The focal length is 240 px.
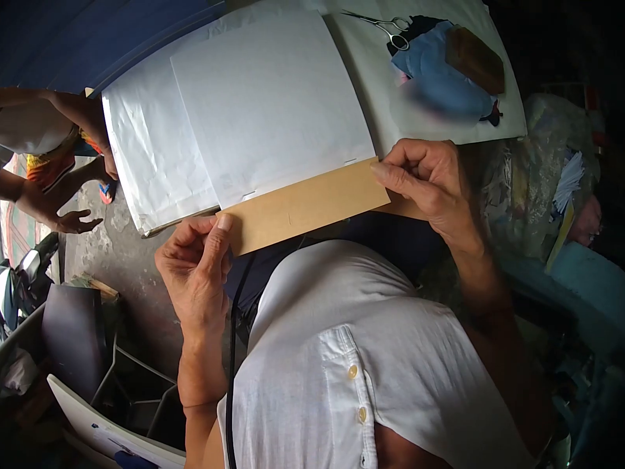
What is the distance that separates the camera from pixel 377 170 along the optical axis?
0.205 metres

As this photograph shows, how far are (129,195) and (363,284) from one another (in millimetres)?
313

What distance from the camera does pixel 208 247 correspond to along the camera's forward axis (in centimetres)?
19.6

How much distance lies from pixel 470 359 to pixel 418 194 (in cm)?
15.8

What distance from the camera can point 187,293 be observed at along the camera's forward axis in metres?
0.188

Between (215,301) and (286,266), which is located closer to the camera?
(215,301)

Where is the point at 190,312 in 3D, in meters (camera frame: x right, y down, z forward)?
(-0.110, 0.072, 0.190)

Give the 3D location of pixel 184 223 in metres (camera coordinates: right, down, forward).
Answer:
(-0.119, -0.010, 0.202)

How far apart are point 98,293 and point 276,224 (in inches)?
49.72

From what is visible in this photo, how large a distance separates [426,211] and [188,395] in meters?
0.392

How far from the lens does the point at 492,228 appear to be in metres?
0.710

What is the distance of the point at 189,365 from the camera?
0.236m

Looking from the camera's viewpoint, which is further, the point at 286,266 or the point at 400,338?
the point at 286,266

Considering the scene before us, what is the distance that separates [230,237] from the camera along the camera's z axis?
0.212 m

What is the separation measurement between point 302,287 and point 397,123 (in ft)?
0.814

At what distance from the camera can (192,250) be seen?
21.8cm

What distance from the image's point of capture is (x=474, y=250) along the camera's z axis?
0.204 meters

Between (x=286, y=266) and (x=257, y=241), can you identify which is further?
(x=286, y=266)

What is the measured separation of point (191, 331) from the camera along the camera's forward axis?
0.655ft

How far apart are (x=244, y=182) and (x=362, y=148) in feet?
0.380

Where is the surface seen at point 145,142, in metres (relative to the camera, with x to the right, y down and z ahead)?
(-0.173, -0.097, 0.191)
